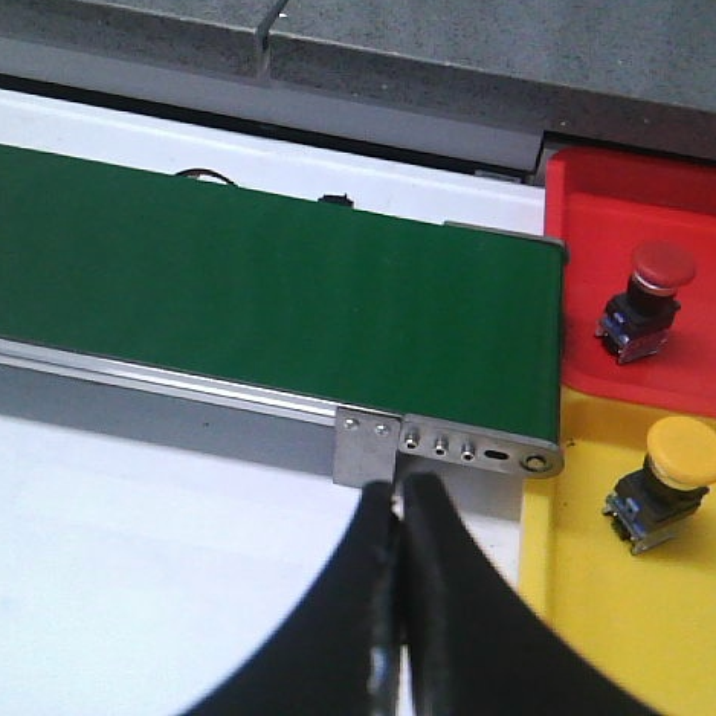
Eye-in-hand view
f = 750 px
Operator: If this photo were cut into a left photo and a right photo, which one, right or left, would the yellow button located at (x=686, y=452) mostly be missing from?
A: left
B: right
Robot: A
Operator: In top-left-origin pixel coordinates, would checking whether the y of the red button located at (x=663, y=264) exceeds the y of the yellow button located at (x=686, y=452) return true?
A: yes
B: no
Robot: B
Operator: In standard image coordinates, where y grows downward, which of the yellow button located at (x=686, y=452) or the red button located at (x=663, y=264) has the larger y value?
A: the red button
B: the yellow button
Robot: B
